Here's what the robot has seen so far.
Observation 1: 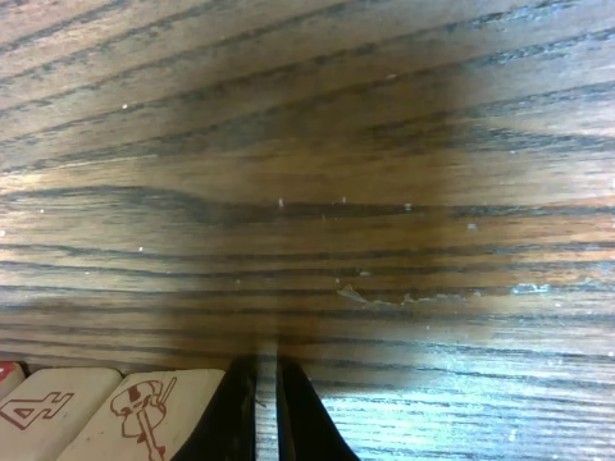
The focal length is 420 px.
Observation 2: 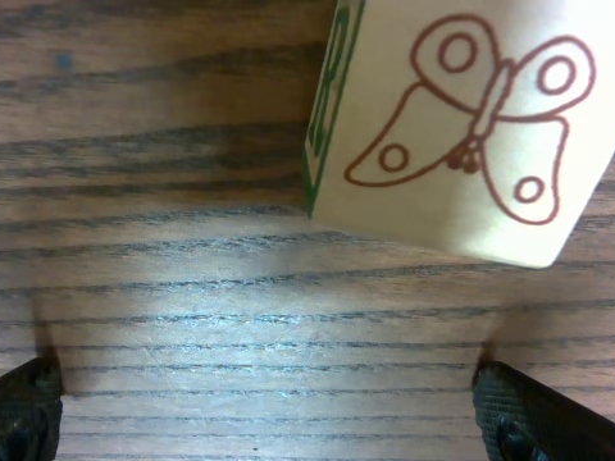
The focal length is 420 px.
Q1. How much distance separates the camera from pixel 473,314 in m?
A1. Around 0.092 meters

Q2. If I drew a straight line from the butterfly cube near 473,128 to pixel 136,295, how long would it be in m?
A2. Around 0.072 meters

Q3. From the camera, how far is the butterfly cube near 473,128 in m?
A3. Around 0.045 meters

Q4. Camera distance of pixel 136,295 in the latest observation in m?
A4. Around 0.086 meters

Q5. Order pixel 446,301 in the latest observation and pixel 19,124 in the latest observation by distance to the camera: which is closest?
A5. Pixel 19,124 in the latest observation

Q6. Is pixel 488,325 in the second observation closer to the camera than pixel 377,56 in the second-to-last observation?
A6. No

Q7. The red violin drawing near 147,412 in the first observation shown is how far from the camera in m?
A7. Around 0.088 meters

